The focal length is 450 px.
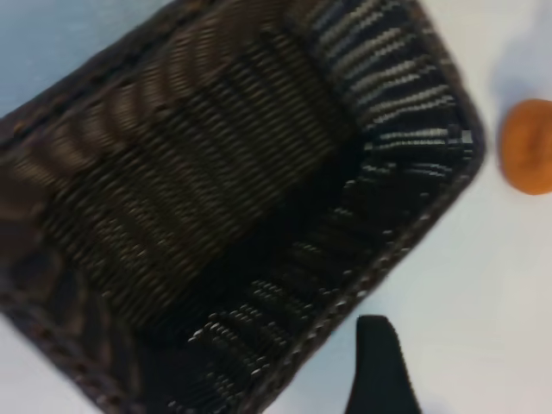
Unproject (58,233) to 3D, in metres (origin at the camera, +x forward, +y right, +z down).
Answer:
(0.289, -0.144, 0.024)

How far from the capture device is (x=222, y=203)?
340mm

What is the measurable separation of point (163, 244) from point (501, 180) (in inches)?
14.08

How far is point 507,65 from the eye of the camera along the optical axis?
0.474 metres

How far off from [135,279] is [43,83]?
0.466 feet

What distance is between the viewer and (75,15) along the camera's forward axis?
0.966ft

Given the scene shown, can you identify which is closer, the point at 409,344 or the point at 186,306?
the point at 186,306

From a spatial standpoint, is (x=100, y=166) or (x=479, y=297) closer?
(x=100, y=166)

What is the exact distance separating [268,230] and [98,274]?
12.7cm

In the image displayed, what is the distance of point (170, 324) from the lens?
32.1 cm

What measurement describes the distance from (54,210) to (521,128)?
0.423 m

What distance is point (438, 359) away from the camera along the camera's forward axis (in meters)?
0.458

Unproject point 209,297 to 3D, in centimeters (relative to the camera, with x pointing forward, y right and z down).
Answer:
(32.9, -5.3, 7.4)

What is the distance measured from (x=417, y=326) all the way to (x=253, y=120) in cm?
26.1

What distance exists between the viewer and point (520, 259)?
500 mm

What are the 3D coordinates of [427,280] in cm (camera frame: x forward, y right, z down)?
(44.2, 14.4, 8.3)

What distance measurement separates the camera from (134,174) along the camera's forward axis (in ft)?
1.017

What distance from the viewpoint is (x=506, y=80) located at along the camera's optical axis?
47.4 cm

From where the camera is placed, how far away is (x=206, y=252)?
335mm

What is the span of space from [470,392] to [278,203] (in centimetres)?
31.4
